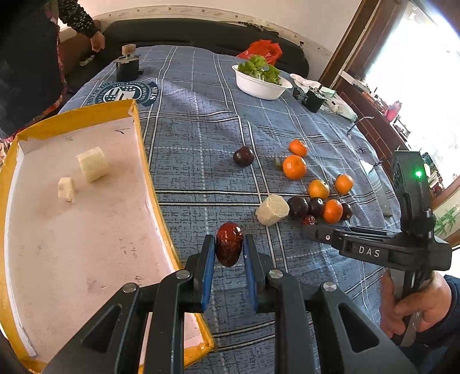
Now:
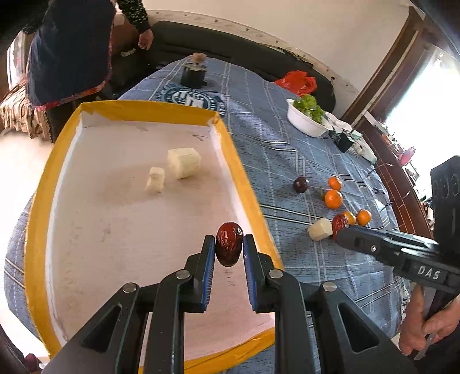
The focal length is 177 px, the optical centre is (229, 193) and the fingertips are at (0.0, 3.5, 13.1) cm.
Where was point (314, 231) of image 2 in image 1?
[262, 214]
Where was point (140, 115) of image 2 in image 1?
[66, 126]
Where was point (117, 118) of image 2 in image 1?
[48, 136]
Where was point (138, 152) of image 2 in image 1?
[63, 164]
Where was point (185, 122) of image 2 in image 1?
[107, 120]
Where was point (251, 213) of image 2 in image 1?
[153, 205]
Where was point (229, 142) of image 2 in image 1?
[137, 128]
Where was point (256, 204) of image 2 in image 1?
[151, 195]
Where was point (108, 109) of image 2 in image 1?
[38, 131]
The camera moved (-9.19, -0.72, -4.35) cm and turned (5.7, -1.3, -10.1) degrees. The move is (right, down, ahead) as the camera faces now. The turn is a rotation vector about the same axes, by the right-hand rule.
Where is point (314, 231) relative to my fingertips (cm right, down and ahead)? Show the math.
Same point in image 1: (262, 214)
Lens distortion: too large to triangulate
Estimated depth ≈ 23.8 cm
Right of the camera ≈ 12.7 cm
Down from the camera ≈ 5.7 cm
From the fingertips = (right, down, depth) - fingertips = (12.7, 5.7, 23.8) - (0.0, 3.5, 13.1) = (12.7, 2.2, 10.7) cm
Between the fingers? no
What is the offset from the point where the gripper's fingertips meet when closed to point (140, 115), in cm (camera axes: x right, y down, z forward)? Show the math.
Same point in image 1: (66, 126)
Lens distortion: too large to triangulate
Estimated depth ≈ 22.8 cm
Right of the camera ≈ -13.7 cm
Down from the camera ≈ -12.0 cm
From the fingertips = (right, down, depth) - fingertips = (-13.7, -12.0, 22.8) - (0.0, 3.5, 13.1) = (-13.7, -15.5, 9.7) cm
Between the fingers? no
